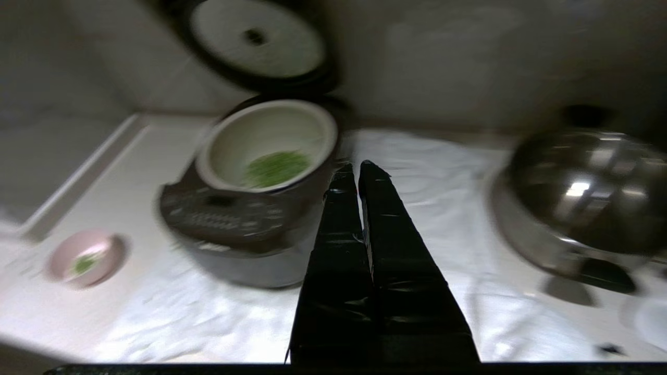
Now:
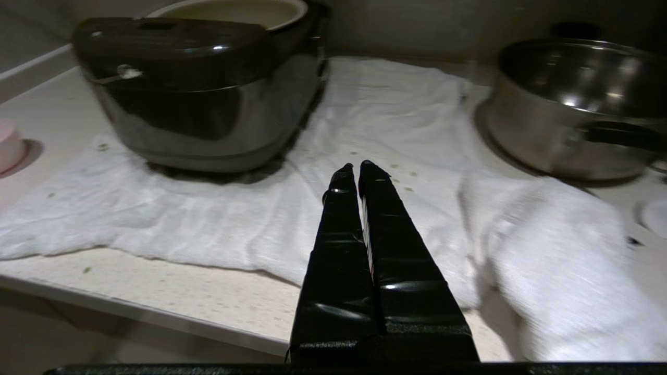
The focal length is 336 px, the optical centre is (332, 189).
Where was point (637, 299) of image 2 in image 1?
out of view
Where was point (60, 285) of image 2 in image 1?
out of view
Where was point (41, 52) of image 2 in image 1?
[106, 138]
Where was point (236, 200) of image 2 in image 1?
[290, 309]
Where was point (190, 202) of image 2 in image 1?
[254, 312]
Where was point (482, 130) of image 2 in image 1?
[494, 217]
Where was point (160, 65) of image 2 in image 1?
[229, 244]
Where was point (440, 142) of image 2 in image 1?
[455, 235]
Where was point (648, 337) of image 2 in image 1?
out of view
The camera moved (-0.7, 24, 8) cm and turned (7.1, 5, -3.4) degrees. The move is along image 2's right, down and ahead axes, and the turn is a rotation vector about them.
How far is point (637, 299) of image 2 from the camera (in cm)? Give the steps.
Match in image 1: out of view, so can't triangulate
Depth: about 28.9 cm
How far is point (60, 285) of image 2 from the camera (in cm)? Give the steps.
Match in image 1: out of view, so can't triangulate
Depth: about 36.5 cm
